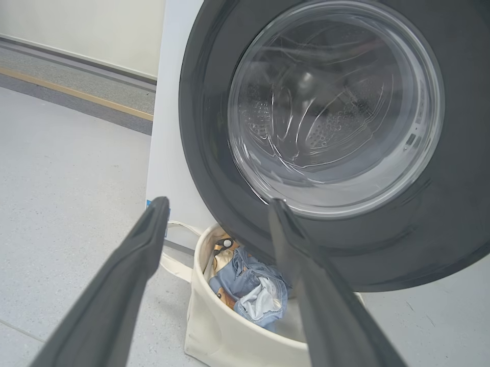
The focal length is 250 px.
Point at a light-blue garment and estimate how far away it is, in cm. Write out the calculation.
Location: (251, 281)
Edge pixels: (223, 267), (285, 311)
Span in pixels = √((285 - 223)² + (311 - 267)²) = 76 px
Real span ≈ 14.0 cm
Distance from the camera = focal length · real span / span in pixels = 250 · 14.0 / 76 = 46.1 cm
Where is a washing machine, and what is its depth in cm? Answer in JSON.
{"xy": [361, 108], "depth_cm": 44.1}
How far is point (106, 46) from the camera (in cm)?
143.7
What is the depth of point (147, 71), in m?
1.455
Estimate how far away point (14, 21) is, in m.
1.517
